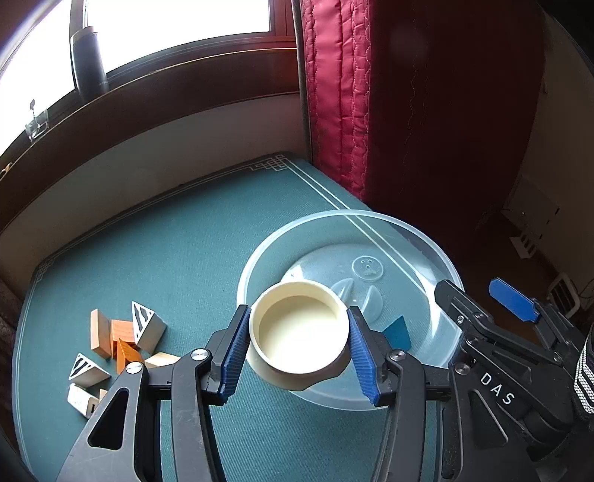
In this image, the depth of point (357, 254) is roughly 11in.
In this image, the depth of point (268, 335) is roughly 4in.
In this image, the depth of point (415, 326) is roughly 8in.
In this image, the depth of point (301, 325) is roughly 5in.
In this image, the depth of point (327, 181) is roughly 16in.
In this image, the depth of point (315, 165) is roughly 18in.
